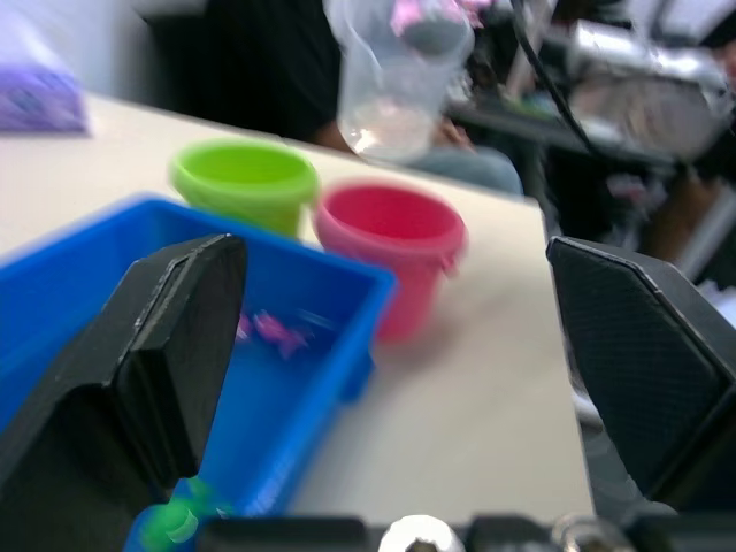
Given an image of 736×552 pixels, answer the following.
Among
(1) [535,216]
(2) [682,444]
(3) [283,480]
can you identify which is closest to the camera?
(2) [682,444]

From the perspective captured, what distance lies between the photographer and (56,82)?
555 mm

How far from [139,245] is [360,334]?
0.18 meters

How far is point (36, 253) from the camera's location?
246 mm

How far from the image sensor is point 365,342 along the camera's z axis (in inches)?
9.42

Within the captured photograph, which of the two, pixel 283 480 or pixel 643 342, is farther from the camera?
pixel 283 480

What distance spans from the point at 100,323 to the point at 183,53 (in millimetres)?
936

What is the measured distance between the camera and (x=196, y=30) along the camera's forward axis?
0.84 m

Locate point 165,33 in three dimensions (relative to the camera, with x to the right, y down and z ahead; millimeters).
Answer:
(-370, -447, 829)

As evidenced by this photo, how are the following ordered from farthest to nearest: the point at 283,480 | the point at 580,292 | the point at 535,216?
the point at 535,216 > the point at 283,480 > the point at 580,292

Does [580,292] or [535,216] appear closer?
[580,292]

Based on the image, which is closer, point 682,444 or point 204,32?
point 682,444

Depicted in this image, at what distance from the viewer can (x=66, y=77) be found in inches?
22.27

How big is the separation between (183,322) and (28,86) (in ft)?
2.13

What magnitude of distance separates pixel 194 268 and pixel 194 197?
0.893ft

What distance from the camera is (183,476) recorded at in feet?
0.23

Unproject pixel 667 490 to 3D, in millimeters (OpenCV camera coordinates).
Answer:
(44, 31, 64)

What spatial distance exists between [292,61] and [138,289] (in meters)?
0.90

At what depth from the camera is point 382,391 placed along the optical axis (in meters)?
0.30

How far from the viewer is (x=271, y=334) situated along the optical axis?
30.3 cm

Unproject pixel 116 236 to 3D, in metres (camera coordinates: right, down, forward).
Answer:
(-0.161, -0.025, 0.292)

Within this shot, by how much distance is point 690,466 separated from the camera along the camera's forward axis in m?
0.06

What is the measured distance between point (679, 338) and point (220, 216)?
0.975ft
